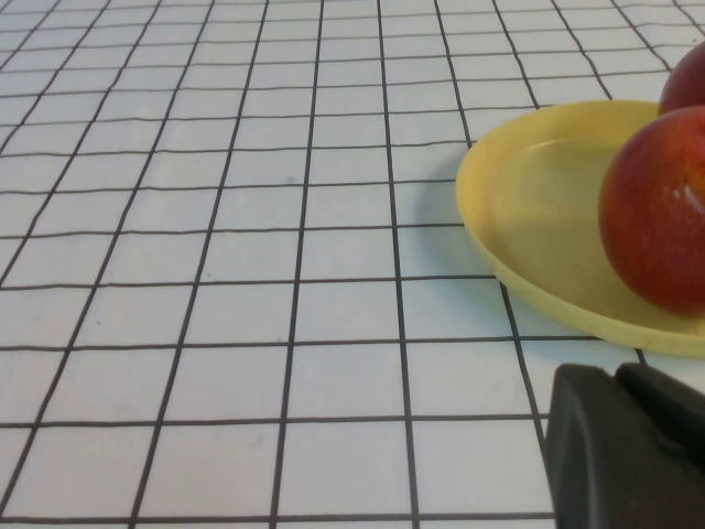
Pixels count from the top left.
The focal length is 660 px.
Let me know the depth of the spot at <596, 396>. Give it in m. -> about 0.097 m
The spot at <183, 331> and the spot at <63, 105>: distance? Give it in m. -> about 0.245 m
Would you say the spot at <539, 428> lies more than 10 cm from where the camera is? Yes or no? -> yes
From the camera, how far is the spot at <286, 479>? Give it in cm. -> about 23.4 cm
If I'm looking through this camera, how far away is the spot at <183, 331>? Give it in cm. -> about 29.0 cm
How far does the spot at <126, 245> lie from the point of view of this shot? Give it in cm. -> about 33.7 cm
